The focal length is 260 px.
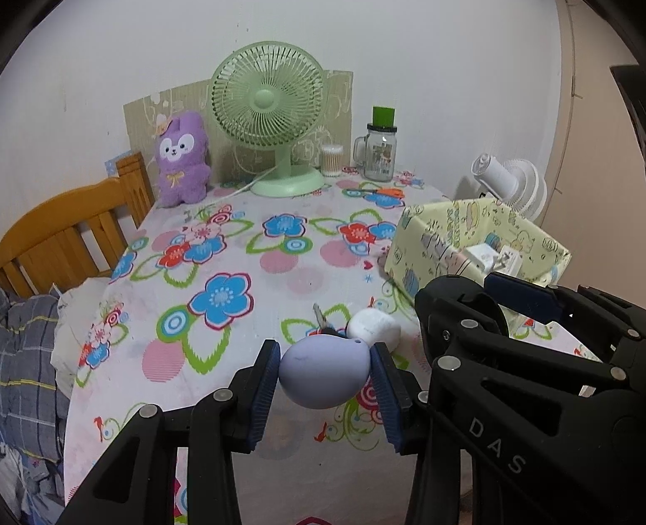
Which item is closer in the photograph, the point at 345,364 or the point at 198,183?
the point at 345,364

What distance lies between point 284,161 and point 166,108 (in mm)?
345

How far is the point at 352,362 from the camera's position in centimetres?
10.2

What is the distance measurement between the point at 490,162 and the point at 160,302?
0.877 metres

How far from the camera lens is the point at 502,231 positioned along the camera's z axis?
1.031ft

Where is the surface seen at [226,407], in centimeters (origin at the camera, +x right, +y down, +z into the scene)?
(-2.9, 4.3, 6.4)

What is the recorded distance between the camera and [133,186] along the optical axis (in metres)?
0.503

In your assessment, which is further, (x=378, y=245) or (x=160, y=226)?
(x=160, y=226)

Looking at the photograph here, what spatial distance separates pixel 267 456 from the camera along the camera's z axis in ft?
0.511

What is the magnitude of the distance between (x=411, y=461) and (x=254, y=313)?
0.718 feet

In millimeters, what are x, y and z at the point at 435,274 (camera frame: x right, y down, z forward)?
(107, 10, 229)

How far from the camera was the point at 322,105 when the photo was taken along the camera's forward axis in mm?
402

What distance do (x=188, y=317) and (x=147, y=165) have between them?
1.675 feet

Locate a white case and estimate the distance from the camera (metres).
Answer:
[374, 325], 0.238 metres

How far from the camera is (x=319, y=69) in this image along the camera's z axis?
1.157 feet

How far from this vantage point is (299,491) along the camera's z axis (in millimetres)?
133

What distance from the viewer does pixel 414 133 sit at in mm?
683

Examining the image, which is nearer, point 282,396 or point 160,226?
point 282,396

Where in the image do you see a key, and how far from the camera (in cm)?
(320, 317), 27.1 cm
